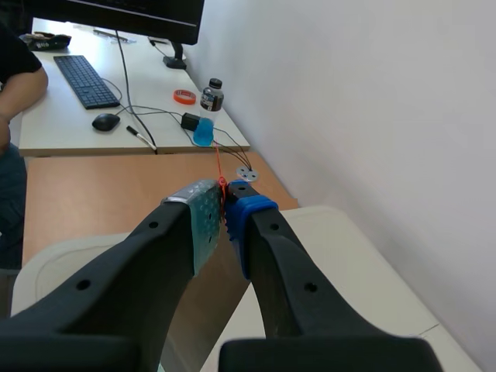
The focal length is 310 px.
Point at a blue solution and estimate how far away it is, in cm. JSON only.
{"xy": [204, 133], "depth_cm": 102.0}
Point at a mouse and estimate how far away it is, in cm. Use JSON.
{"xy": [105, 122], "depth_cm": 93.4}
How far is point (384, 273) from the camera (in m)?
0.53
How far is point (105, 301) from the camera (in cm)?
6.1
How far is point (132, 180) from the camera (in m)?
0.83
